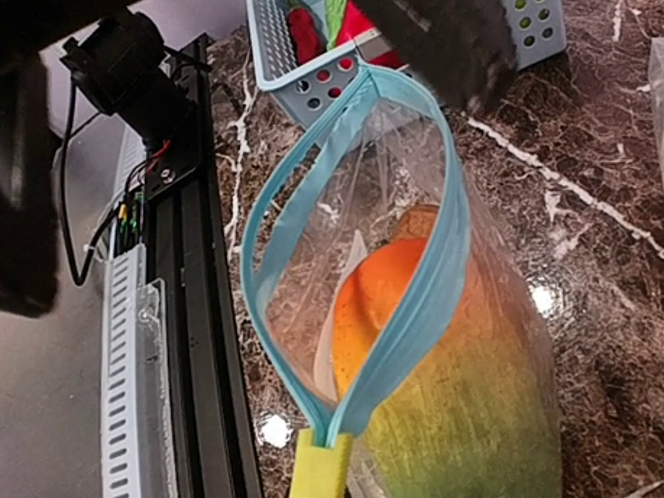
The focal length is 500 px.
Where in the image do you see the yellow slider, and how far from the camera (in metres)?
[318, 471], 0.076 metres

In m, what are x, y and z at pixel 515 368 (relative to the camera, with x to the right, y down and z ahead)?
(0.052, 0.034, 0.132)

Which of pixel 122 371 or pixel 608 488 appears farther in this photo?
pixel 122 371

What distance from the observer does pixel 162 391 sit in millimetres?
300

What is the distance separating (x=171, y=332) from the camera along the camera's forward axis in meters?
0.33

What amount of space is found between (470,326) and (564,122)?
0.670ft

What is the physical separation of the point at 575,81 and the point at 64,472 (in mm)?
453

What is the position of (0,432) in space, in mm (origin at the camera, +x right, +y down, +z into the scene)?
(-309, 172, 370)

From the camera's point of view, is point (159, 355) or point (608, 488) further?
point (159, 355)

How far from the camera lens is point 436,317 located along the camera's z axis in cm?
9.3

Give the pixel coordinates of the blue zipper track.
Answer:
(410, 294)

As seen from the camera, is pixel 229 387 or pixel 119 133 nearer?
pixel 229 387

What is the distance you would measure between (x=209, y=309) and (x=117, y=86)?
0.743 ft

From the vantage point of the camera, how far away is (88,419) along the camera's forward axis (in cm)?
32.4

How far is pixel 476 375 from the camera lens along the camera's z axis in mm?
126

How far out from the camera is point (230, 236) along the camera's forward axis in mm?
358

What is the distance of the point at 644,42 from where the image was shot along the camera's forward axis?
0.903 feet

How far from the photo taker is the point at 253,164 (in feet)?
1.29

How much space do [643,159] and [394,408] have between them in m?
0.21
